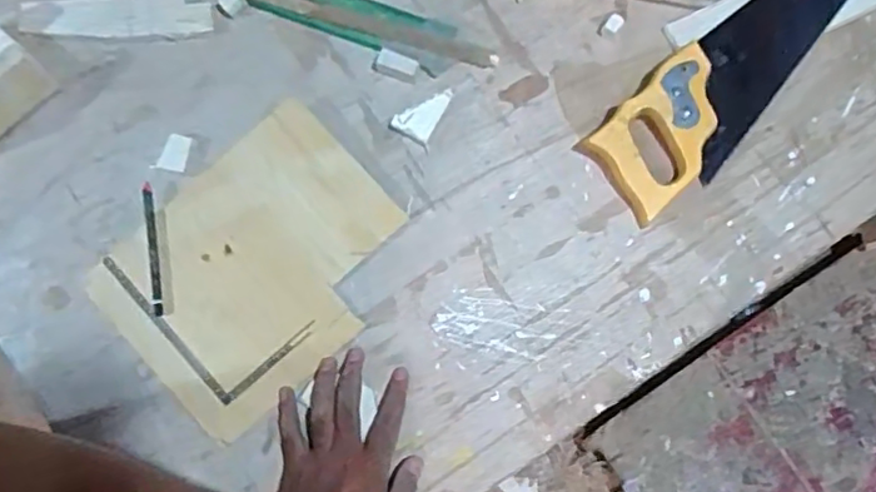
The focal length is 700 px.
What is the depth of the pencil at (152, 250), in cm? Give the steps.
Edges: (147, 182), (159, 317)
Actual size across the line of sight: about 11.9 cm
Size in pixels = sqrt((159 - 147)^2 + (317 - 182)^2) = 136 px
Depth = focal length * actual size / size in pixels = 700 * 11.9 / 136 = 61.2 cm
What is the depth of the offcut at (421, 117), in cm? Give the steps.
Edges: (448, 89), (417, 143)
Actual size across the line of sight: about 5.7 cm
Size in pixels = sqrt((448 - 417)^2 + (143 - 89)^2) = 62 px
Depth = focal length * actual size / size in pixels = 700 * 5.7 / 62 = 64.4 cm
